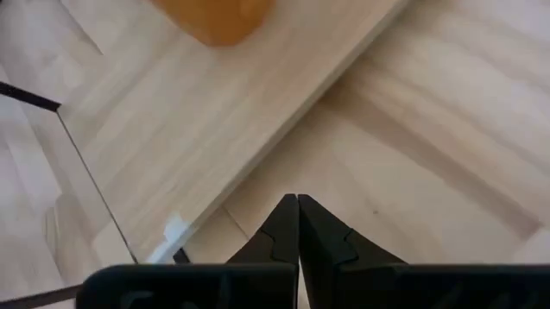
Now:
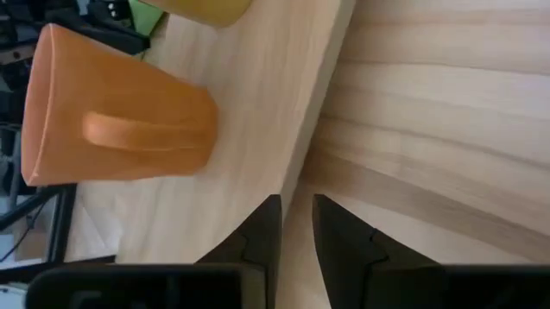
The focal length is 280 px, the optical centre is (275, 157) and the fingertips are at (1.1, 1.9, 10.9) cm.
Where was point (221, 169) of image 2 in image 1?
[246, 63]
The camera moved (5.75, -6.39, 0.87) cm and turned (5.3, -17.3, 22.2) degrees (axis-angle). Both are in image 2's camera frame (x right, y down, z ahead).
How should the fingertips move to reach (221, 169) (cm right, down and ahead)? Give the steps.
Same point in image 1: (246, 63)
Lens distortion: small
With the camera's turn undone = (246, 63) rotated by (-5.3, 17.3, -22.2) degrees = (301, 92)
Disparity in x = 301 - 221 = 80 px
Pixels from centre = 301 - 275 = 26 px
Depth = (focal length * move right - pixels from centre * move ahead) / disparity = (280 * 5.75 - 26 * 0.87) / 80 = (1610 - 22.62) / 80 = 1587.38 / 80 = 19.8 cm
Right of the camera = (x - centre x) * depth / focal length = (221 - 275) * 19.8 / 280 = -3.8 cm
Down from the camera = (y - centre y) * depth / focal length = (169 - 157) * 19.8 / 280 = 0.8 cm
Offset = (right, down, depth) - fingertips = (-3.8, 0.8, 19.8) - (1.1, 1.9, 10.9) = (-4.9, -1.1, 8.9) cm
Between the fingers? no
